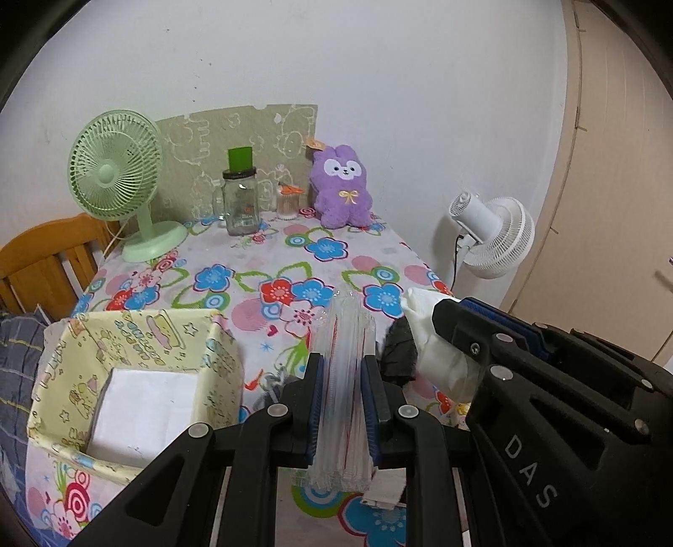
sensor-to-pixel column 297, row 135 distance: 21.8 inches
the yellow patterned fabric box near column 127, row 349 z distance from camera: 8.5 inches
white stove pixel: no white stove visible
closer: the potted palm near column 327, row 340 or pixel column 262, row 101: not in the image
lens-to-small jar near column 288, row 203 distance: 22.9 inches
range to the purple plush bunny: 21.7 inches
